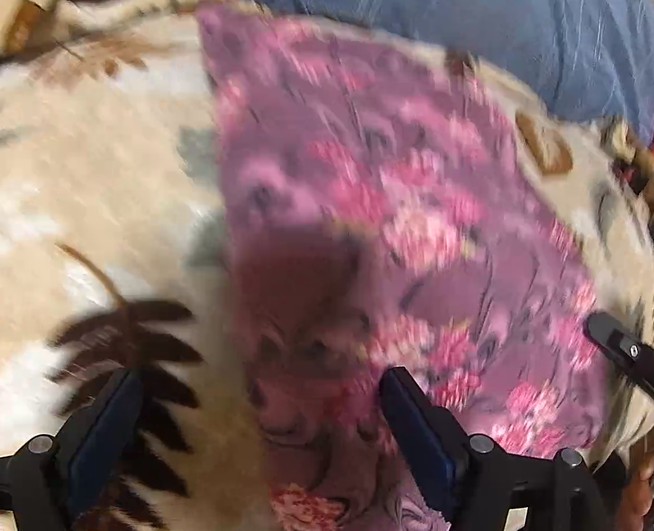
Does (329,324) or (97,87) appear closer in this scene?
(329,324)

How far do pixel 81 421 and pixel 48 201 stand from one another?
0.386ft

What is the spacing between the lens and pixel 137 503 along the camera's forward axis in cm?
9.3

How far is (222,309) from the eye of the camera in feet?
0.463

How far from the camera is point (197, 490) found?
0.343ft

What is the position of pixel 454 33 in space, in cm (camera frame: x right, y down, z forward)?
(18.0, -29.7, 36.5)

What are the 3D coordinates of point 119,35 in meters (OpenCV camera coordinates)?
(-0.166, -0.204, 0.215)

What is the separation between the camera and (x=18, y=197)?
12.1cm

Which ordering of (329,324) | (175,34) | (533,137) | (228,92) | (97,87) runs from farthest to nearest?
1. (533,137)
2. (175,34)
3. (97,87)
4. (228,92)
5. (329,324)

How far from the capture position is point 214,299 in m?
0.142

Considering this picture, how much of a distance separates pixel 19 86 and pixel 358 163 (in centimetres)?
24.1

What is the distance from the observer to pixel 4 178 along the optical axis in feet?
0.400

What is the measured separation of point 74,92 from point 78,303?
0.161 meters

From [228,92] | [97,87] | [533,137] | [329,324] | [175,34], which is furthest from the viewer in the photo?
[533,137]

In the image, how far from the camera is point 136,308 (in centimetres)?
12.6

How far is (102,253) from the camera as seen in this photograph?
12.8 centimetres

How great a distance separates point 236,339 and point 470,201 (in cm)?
12.2

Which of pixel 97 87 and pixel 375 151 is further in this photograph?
pixel 97 87

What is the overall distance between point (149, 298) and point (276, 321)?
2.36 inches

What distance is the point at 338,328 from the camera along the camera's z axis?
109mm

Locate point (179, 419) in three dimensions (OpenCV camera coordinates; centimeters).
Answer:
(-5.4, 5.8, 11.4)

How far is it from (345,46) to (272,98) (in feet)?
0.271

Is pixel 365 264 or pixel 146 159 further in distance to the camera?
pixel 146 159
